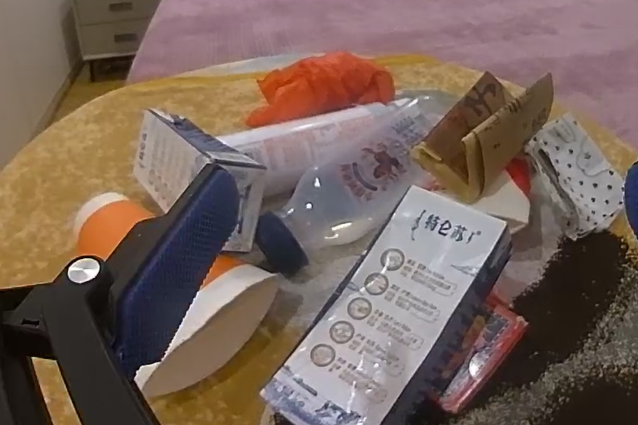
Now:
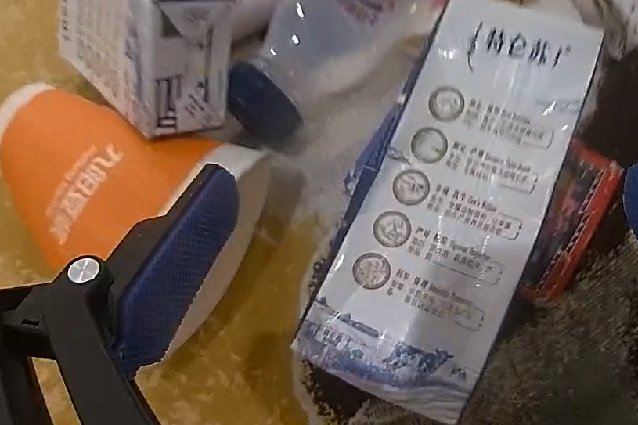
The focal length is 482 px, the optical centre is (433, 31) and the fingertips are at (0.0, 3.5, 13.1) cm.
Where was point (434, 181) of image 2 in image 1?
[375, 306]
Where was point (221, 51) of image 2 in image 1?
[255, 202]
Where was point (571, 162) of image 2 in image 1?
[485, 312]
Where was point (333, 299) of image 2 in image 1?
[294, 367]
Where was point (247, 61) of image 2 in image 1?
[273, 212]
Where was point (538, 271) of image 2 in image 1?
[447, 384]
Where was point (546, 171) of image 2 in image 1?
[445, 310]
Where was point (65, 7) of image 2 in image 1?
[143, 143]
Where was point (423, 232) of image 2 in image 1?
[361, 337]
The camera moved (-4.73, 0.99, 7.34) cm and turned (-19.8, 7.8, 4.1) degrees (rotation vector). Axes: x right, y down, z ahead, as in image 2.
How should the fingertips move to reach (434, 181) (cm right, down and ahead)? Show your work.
In image 1: (375, 306)
Lens distortion: significant, but it mostly cancels in the depth
Corrected for the turn = (375, 306) rotated by (19.8, -7.8, -4.1) degrees = (330, 124)
Shift in x = 330 − 434 = -104 px
Pixels from centre = 330 − 433 = -103 px
Depth = (focal length × move right − pixels from centre × move ahead) ÷ shift = (482 × (-4.73) − (-103) × 7.34) ÷ (-104) = (-2279.86 − (-756.02)) ÷ (-104) = -1523.84 ÷ (-104) = 14.7 cm
Right of the camera ≈ 0.0 cm
Down from the camera ≈ 4.7 cm
Offset = (right, down, depth) − fingertips = (0.0, 4.7, 14.7) − (0.0, 3.5, 13.1) = (0.0, 1.2, 1.6) cm
Would closing now pinch that exact spot? maybe
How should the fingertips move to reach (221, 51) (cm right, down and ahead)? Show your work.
In image 1: (255, 202)
Lens distortion: too large to triangulate
Depth ≈ 17.7 cm
Right of the camera ≈ -8.3 cm
Down from the camera ≈ 0.8 cm
Offset = (right, down, depth) − fingertips = (-8.3, 0.8, 17.7) − (0.0, 3.5, 13.1) = (-8.3, -2.7, 4.6) cm
Would closing now pinch that exact spot? no
